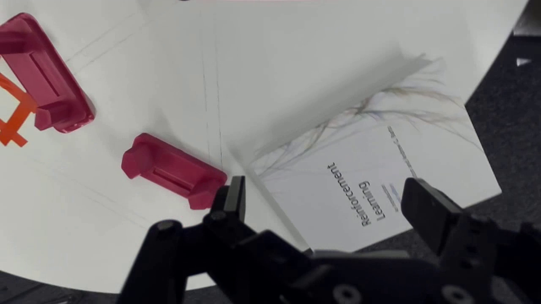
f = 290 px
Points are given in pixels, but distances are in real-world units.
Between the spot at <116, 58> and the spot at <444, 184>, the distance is forty-three centimetres.
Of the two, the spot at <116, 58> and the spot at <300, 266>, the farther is the spot at <116, 58>.
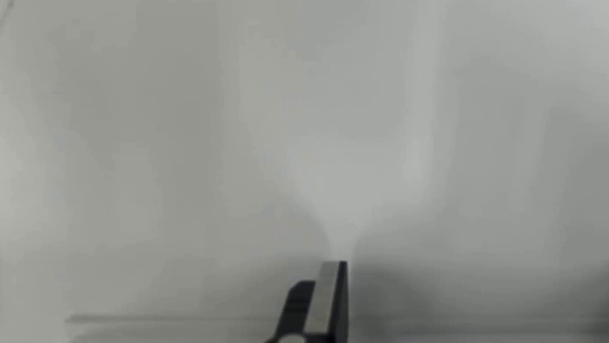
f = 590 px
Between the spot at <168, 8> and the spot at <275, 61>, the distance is three centimetres.
